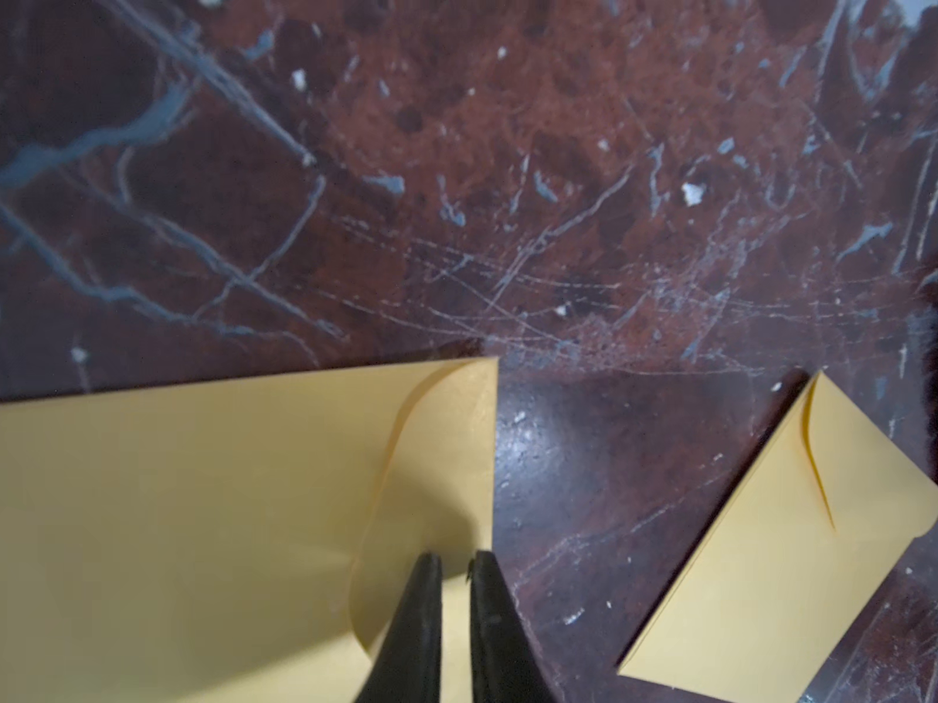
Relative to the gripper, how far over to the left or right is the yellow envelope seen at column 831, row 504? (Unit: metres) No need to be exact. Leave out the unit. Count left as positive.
-0.13
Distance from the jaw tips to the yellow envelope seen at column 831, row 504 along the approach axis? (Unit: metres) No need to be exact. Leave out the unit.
0.04
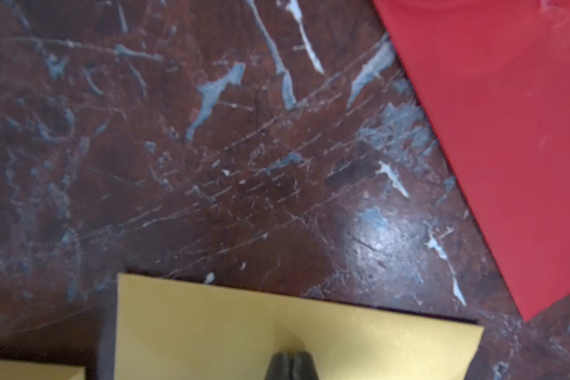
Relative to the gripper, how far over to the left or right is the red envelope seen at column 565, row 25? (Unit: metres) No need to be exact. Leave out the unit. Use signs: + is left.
-0.06
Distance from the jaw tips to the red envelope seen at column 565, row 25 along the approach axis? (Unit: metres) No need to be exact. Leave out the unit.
0.02
